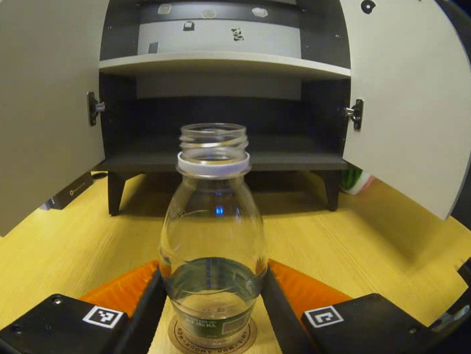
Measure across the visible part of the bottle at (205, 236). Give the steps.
Real size ≈ 5.3 cm
Endpoints: (161, 236), (264, 236)
Size in the image = 264 - 161 = 103 px
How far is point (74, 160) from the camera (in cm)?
24.8
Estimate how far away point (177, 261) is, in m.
0.098
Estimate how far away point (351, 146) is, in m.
0.313
